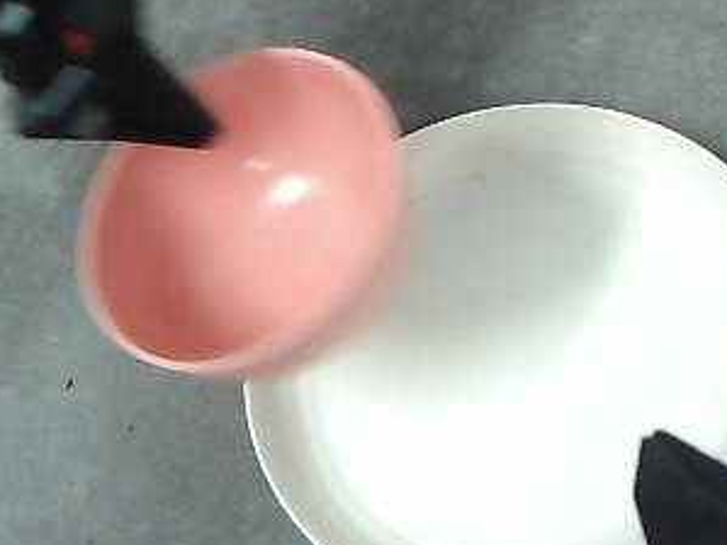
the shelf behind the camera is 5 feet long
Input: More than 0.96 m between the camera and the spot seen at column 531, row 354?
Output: no
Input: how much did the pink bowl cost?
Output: can't tell from the photo
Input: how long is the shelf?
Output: 5 feet
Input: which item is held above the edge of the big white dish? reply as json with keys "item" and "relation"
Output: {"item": "pink bowl", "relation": "above the edge of the white dish"}
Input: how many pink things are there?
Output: just one
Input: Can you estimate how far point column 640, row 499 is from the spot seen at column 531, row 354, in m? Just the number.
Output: 0.292
